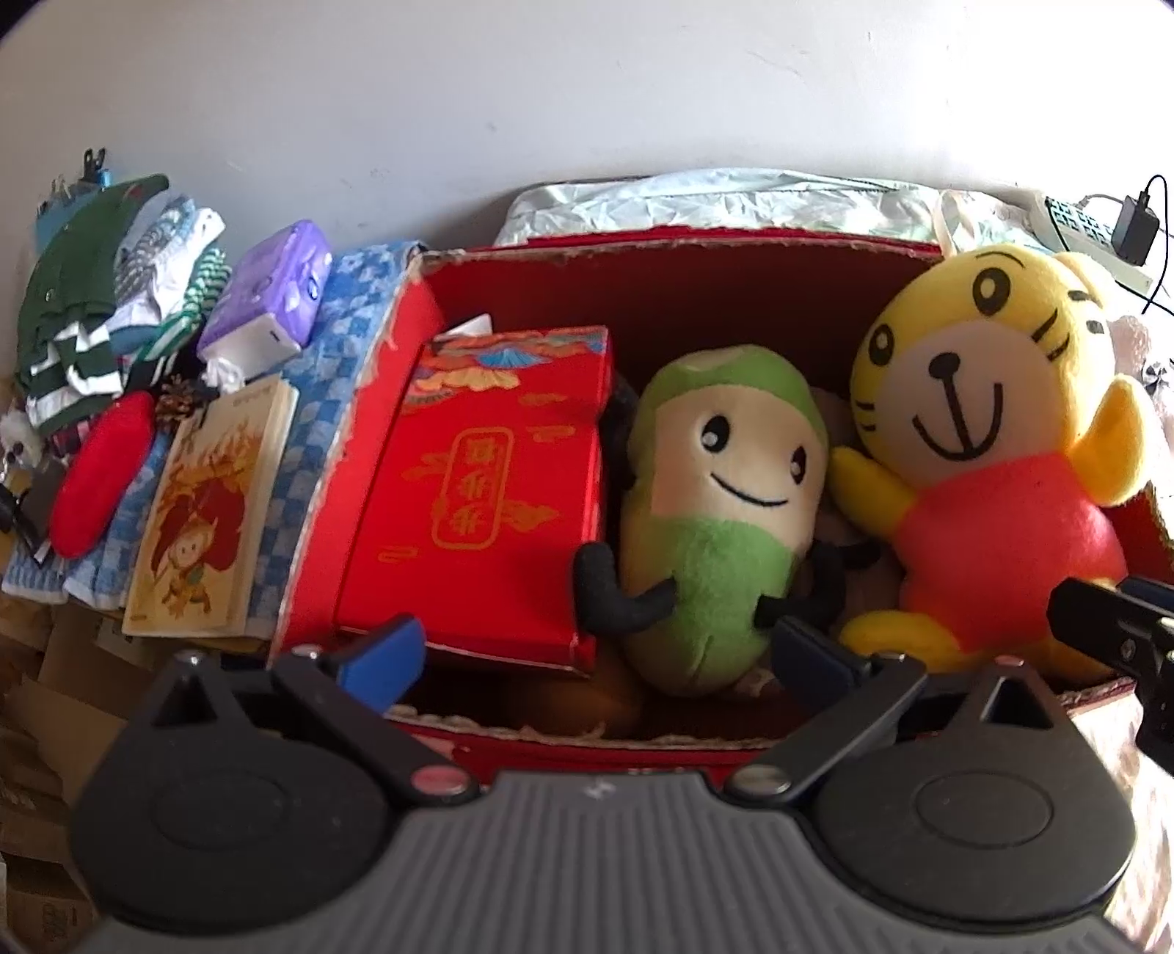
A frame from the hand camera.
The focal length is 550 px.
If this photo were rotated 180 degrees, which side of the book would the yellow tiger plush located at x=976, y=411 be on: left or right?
Left
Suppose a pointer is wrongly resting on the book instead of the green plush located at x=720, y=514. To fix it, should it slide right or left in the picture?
Right
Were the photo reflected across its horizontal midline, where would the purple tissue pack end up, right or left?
Left
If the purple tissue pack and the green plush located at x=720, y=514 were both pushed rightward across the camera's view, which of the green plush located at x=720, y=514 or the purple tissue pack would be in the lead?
The green plush
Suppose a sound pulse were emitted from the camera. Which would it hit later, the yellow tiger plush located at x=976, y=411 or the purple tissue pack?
The purple tissue pack
